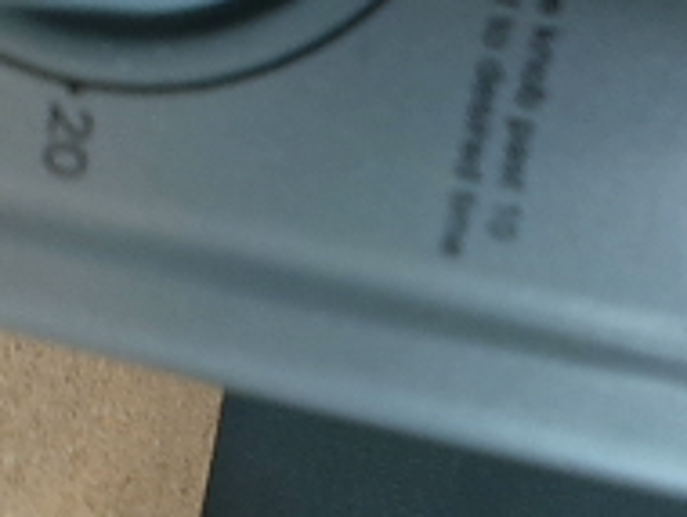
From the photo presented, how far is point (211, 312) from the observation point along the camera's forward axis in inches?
2.58

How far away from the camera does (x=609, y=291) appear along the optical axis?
6.1 centimetres

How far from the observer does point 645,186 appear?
0.060 metres

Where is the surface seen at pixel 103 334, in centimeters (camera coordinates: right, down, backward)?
(-1.5, 0.5, -6.7)

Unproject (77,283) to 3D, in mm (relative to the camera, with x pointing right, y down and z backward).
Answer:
(-16, 2, -67)

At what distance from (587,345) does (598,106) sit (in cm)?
1.3

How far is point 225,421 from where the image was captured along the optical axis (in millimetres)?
469

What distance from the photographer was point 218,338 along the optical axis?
0.216ft

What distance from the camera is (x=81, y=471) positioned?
35.4cm

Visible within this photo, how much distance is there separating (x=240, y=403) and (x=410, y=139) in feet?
1.352

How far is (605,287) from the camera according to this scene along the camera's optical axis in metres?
0.061

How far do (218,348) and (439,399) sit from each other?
1.3cm

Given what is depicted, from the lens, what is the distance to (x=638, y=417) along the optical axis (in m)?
0.062

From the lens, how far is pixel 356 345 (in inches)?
2.54

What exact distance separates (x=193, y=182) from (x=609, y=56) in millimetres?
24

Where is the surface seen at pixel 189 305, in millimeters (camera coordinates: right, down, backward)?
(-9, 3, -66)
